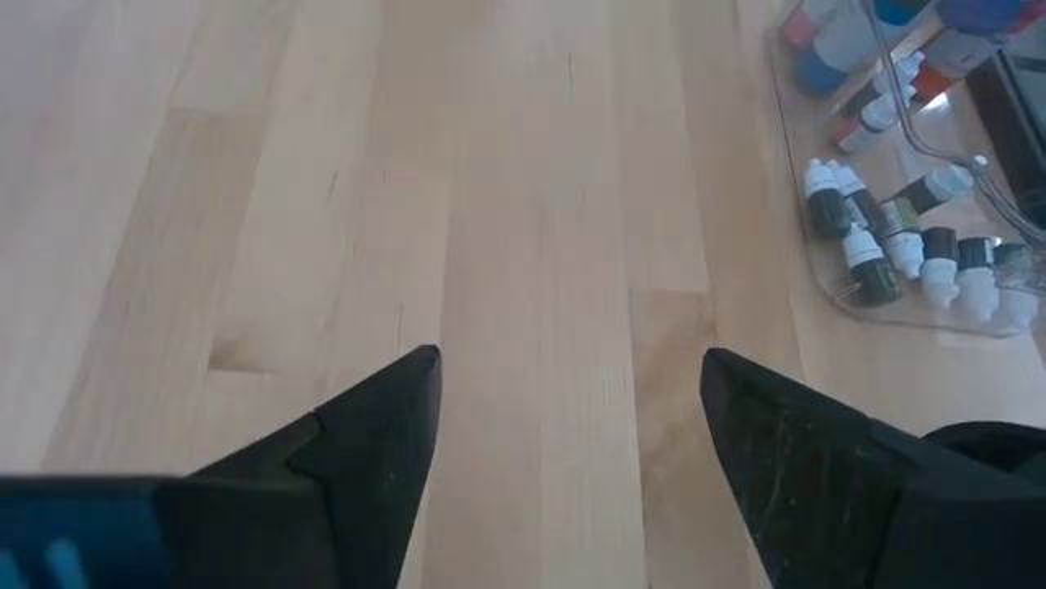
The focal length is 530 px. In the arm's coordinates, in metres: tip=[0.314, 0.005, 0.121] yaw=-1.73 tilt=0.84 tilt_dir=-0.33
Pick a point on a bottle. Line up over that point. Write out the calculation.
Bottle: at (938, 270)
Spot straight below the gripper: (488, 471)
Error right in the picture ≈ 0.247 m
Error up in the picture ≈ 0.112 m
Picture right, in the arm's axes = (cos(yaw), sin(yaw)) = (cos(-1.73), sin(-1.73)) = (-0.159, -0.987)
Picture up, in the arm's axes = (-sin(yaw), cos(yaw)) = (0.987, -0.159)
Move = error right · picture right + error up · picture up = 0.247 · (-0.159, -0.987) + 0.112 · (0.987, -0.159) = (0.071, -0.262) m
Target = tip + move = (0.314, 0.005) + (0.071, -0.262) = (0.385, -0.257) m
Length of the move = √(0.071² + (-0.262)²) = 0.271 m
Lined up before moving (within 0.02 m)? 0.271 ≥ 0.02, so no
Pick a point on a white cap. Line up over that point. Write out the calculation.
White cap: at (978, 293)
Spot straight below the gripper: (488, 471)
Error right in the picture ≈ 0.270 m
Error up in the picture ≈ 0.100 m
Picture right, in the arm's axes = (cos(yaw), sin(yaw)) = (cos(-1.73), sin(-1.73)) = (-0.159, -0.987)
Picture up, in the arm's axes = (-sin(yaw), cos(yaw)) = (0.987, -0.159)
Move = error right · picture right + error up · picture up = 0.270 · (-0.159, -0.987) + 0.100 · (0.987, -0.159) = (0.056, -0.282) m
Target = tip + move = (0.314, 0.005) + (0.056, -0.282) = (0.370, -0.277) m
Length of the move = √(0.056² + (-0.282)²) = 0.288 m
Lined up before moving (within 0.02 m)? 0.288 ≥ 0.02, so no
